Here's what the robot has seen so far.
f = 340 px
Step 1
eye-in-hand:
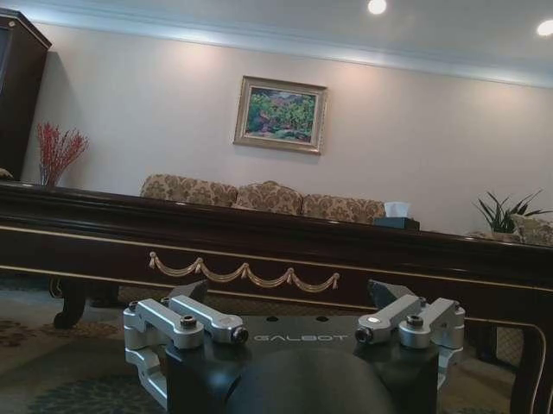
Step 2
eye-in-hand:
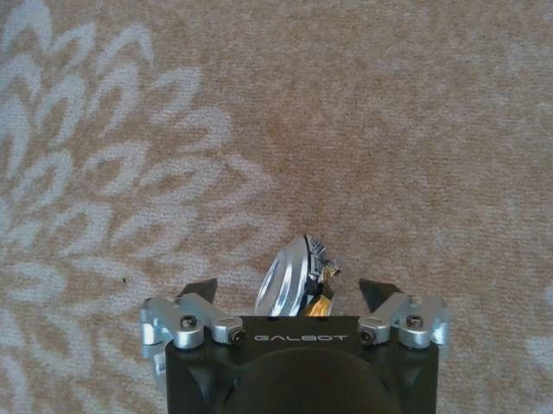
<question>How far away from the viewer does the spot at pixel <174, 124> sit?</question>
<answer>Maybe 0.8 feet.</answer>
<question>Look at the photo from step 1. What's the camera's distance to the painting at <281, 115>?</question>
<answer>Roughly 10.2 feet.</answer>
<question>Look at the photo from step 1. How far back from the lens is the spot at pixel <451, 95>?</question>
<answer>Roughly 10.5 feet from the viewpoint.</answer>
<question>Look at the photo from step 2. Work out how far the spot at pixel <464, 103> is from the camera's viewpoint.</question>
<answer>Depth: 0.7 feet.</answer>
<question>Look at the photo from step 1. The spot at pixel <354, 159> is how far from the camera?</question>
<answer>It's 10.1 feet away.</answer>
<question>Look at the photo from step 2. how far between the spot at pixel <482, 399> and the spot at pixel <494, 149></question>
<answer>That's roughly 0.5 feet.</answer>
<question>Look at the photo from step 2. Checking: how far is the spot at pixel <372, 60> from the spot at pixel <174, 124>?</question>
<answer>It comes to 0.5 feet.</answer>
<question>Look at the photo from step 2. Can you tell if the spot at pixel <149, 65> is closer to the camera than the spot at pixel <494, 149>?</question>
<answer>no</answer>
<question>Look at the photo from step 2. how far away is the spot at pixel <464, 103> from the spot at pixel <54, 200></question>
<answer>Close to 1.0 feet.</answer>
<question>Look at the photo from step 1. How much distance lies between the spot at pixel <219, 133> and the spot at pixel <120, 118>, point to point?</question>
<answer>Roughly 3.0 feet in a straight line.</answer>
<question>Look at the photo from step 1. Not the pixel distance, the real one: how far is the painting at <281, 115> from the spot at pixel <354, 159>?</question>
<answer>About 2.6 feet.</answer>
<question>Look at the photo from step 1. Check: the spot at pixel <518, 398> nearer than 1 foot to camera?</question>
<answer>no</answer>
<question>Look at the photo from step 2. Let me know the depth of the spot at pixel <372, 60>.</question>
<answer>It's about 0.8 feet away.</answer>
